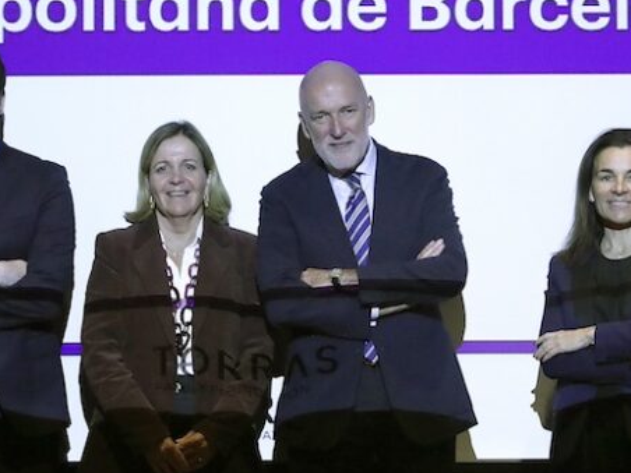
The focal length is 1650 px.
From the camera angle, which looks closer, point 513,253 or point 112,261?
point 112,261

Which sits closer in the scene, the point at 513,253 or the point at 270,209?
the point at 270,209

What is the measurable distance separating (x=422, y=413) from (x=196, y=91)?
1.82m

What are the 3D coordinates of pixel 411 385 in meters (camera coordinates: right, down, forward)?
(0.20, 0.32, 3.48)

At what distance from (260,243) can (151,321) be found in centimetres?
29

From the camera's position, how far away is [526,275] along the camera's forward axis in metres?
4.96

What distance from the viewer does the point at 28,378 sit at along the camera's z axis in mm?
3511

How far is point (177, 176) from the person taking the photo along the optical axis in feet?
11.9

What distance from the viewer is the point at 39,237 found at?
3.61 m

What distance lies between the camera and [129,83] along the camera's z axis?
16.3 ft

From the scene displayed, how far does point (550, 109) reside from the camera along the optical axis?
5001mm

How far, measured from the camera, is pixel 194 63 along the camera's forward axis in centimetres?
500

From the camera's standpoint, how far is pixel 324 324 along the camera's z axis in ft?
11.5

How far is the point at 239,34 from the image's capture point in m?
5.01

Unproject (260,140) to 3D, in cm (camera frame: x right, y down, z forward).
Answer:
(-17, -29, 497)

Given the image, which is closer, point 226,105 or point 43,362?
point 43,362

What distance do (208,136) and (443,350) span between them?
163 cm

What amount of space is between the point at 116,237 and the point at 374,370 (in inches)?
25.8

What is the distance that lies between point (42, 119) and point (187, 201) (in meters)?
1.45

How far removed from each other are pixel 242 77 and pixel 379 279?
165cm

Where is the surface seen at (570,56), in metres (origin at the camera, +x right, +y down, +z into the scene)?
(0.77, -0.55, 5.03)
